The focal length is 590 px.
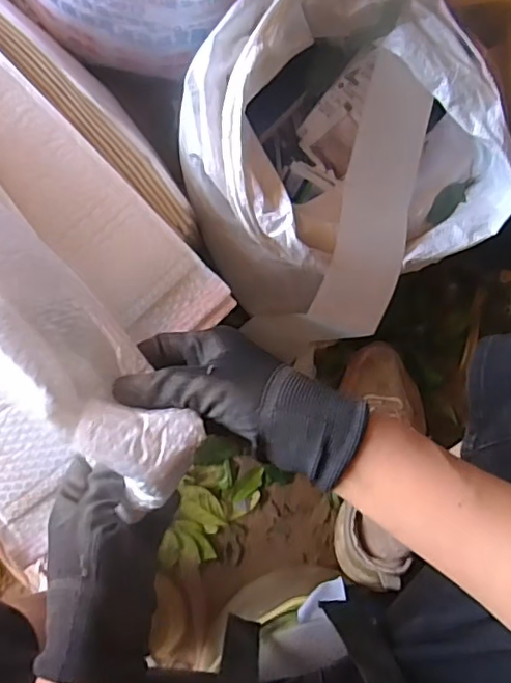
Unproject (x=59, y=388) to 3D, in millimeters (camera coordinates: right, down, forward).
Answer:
(-108, 26, 329)

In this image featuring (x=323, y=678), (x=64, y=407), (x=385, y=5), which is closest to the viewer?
(x=64, y=407)

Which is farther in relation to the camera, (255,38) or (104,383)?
(255,38)

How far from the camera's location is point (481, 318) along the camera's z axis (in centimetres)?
73.6

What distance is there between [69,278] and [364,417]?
21.8cm

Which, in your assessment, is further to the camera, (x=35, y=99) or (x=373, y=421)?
(x=35, y=99)

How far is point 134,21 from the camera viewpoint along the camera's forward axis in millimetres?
559

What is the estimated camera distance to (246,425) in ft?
1.131

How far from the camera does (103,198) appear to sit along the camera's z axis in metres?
0.528

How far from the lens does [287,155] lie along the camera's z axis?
24.27 inches

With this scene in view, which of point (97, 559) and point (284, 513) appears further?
point (284, 513)

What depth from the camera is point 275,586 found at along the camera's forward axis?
27.14 inches

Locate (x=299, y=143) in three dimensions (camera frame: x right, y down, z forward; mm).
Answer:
(46, -207, 607)

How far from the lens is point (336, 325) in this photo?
1.915 feet

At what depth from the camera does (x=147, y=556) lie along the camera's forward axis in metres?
0.395

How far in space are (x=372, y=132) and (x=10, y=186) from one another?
336mm

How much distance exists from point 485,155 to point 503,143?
0.063m

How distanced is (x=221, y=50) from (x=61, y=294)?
0.882ft

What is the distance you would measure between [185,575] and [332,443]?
436mm

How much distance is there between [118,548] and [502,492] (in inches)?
9.08

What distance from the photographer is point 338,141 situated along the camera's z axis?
595mm

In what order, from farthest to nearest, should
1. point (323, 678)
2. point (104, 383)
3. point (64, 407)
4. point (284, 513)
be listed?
1. point (284, 513)
2. point (323, 678)
3. point (104, 383)
4. point (64, 407)

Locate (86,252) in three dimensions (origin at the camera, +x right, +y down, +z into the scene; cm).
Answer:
(-15.0, -7.9, 52.2)
